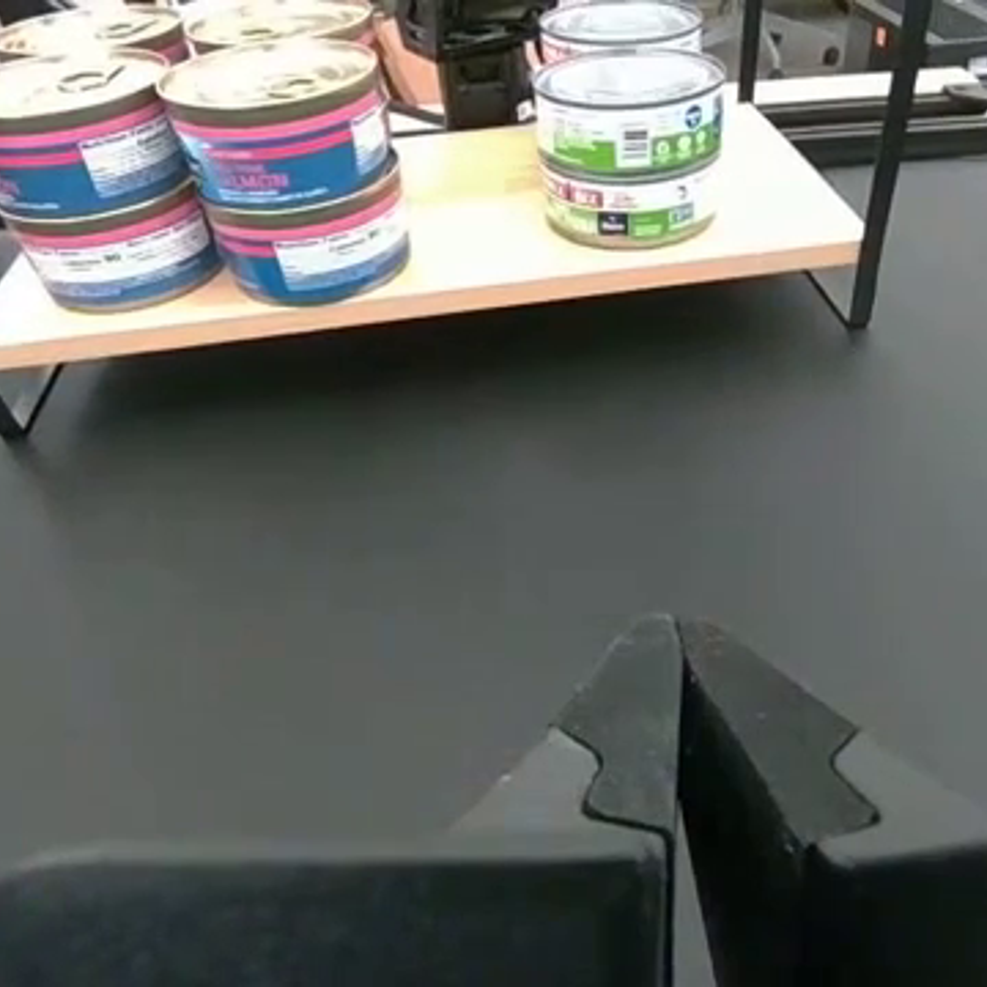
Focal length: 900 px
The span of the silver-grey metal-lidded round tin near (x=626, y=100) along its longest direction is 3.2 in.
